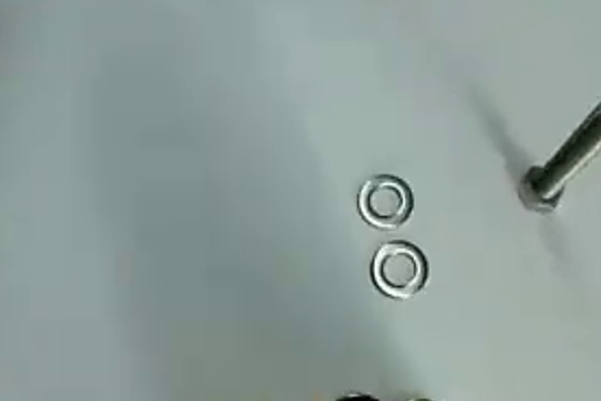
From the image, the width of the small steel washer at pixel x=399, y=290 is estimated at 1.9cm.
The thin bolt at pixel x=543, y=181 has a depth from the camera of 15.3cm.
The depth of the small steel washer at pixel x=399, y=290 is 15.5cm.
